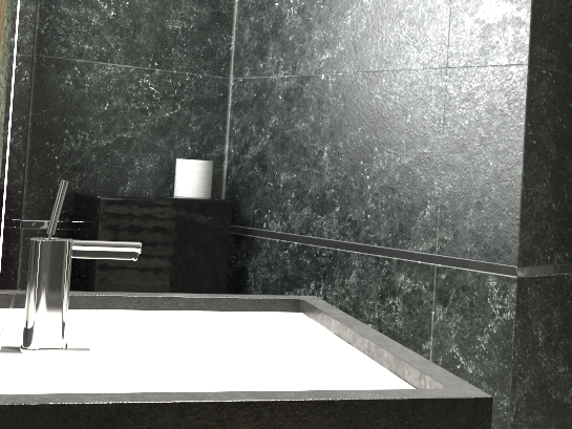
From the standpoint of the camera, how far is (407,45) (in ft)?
9.07

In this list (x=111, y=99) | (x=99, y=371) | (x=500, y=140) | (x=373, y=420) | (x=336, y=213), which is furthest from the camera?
(x=111, y=99)

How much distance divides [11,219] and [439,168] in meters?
1.55

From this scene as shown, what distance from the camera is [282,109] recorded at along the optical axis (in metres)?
3.22

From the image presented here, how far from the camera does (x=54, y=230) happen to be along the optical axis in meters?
1.35

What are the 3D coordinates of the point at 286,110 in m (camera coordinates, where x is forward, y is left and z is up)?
(3.20, 0.00, 0.37)

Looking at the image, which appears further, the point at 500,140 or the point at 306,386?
the point at 500,140

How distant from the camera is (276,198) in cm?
324

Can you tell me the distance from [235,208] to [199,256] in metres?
0.31

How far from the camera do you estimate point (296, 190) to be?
3155mm

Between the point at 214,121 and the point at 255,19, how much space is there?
1.34ft

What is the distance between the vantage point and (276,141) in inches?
128

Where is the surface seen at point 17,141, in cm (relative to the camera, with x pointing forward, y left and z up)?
(139, 40, 11)

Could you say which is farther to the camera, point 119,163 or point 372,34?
point 119,163

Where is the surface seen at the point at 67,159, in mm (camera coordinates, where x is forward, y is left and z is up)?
(3154, 736, 188)

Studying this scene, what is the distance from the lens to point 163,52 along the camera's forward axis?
3301 millimetres

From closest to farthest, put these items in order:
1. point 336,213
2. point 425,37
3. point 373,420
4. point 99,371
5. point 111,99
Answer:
point 373,420 → point 99,371 → point 425,37 → point 336,213 → point 111,99

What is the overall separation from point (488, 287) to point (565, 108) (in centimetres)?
56

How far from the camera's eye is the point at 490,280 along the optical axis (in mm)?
2525

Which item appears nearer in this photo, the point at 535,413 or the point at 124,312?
the point at 124,312

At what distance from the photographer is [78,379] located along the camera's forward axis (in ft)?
3.93

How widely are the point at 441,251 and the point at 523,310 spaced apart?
303 millimetres

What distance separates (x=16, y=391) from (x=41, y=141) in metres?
2.09
